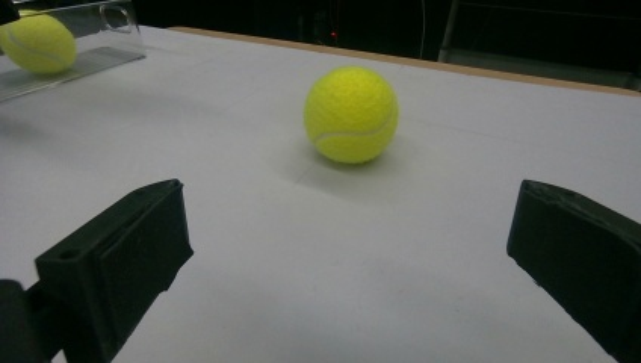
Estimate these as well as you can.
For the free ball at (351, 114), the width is 62 millimeters.
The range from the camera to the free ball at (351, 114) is 202 millimeters.
